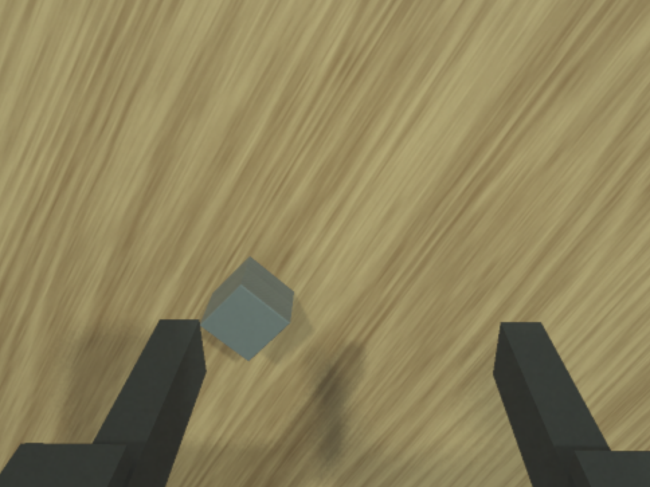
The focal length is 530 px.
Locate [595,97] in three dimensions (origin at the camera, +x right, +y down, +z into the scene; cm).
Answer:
(12.1, -6.6, 23.1)

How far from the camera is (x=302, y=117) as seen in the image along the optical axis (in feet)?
0.776

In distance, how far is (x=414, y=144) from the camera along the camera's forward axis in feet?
0.791

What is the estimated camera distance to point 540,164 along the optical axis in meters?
0.245

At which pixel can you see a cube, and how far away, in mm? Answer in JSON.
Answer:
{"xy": [249, 309], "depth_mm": 245}

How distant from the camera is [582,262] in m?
0.266

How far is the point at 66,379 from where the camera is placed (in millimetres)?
299

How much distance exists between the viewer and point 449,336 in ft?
0.937

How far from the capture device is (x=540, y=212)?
25.5cm

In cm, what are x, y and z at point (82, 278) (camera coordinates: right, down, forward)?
(-12.2, 1.7, 27.3)

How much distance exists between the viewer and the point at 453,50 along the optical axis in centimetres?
22.3
